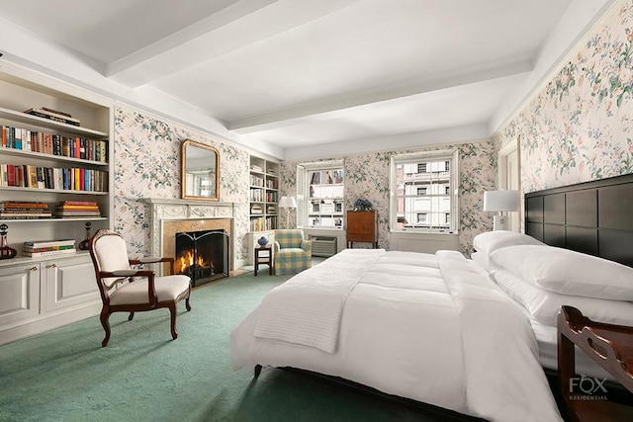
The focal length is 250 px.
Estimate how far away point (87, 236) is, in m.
2.75
